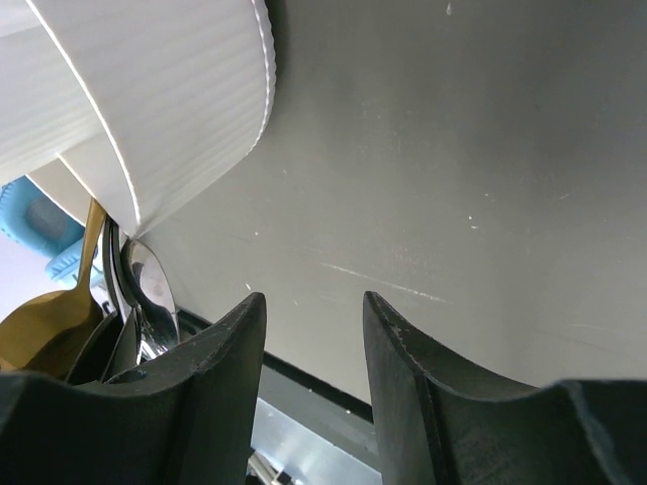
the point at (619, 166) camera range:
12.8cm
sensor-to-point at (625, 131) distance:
12.1cm
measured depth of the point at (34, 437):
3.3cm
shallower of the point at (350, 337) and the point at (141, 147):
the point at (141, 147)
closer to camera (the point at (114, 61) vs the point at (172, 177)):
the point at (114, 61)
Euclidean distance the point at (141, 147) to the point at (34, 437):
10.5cm
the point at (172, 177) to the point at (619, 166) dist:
15.1cm
